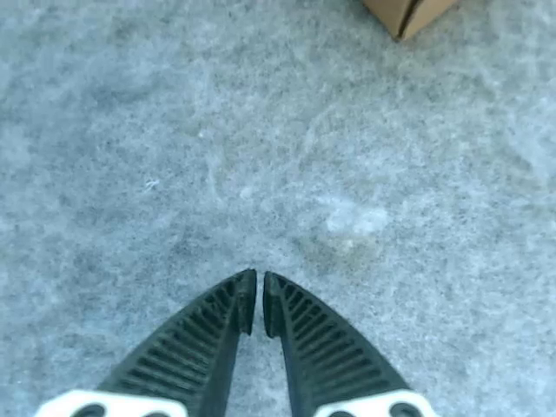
The z-distance from the camera to point [178, 340] is nine centimetres.
The camera depth at point [182, 239] is fourteen centimetres.
From where the picture was taken, point [479, 372] is about thirteen centimetres away.
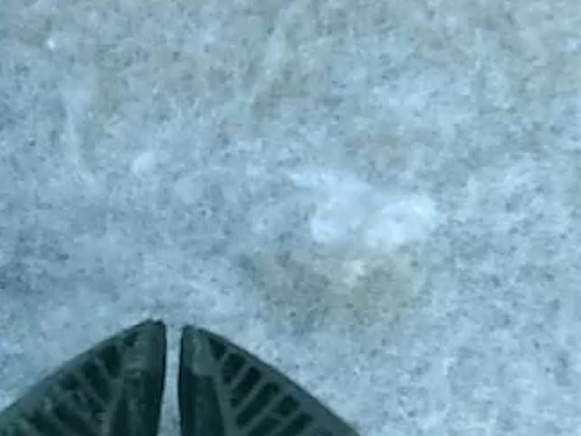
The z-distance from the camera to point [153, 291] is fourteen centimetres.
The camera depth at point [467, 386] is fourteen centimetres.
From where the picture was taken, point [382, 348] is about fourteen centimetres away.
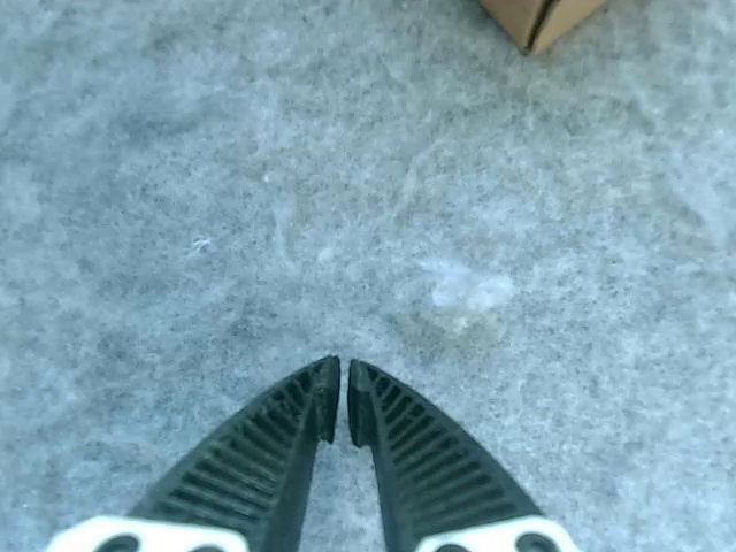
The z-distance from the camera to point [315, 216] is fourteen centimetres.
The camera depth at point [165, 467] is fourteen centimetres.
From where the picture was taken, point [270, 265] is about fourteen centimetres away.
